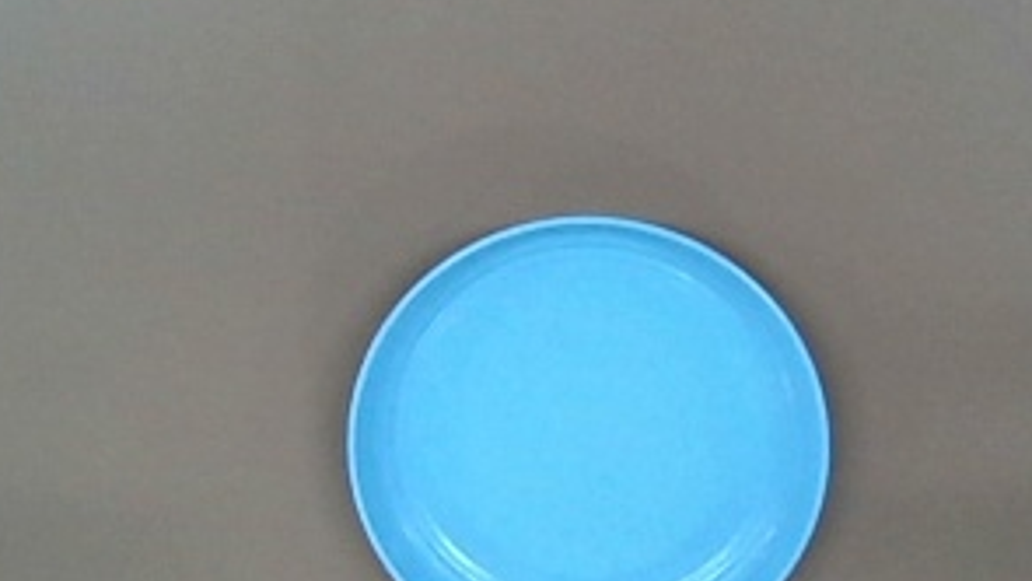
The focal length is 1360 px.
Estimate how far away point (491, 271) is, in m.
0.563
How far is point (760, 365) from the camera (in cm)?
56.9
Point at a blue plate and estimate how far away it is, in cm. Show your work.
Pixel: (589, 446)
Edges: (348, 446), (830, 446)
Size in pixels = 830 - 348 = 482 px
Physical size ≈ 20.4 cm
Depth = focal length · physical size / size in pixels = 1360 · 20.4 / 482 = 57.6 cm
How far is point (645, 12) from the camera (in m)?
0.541
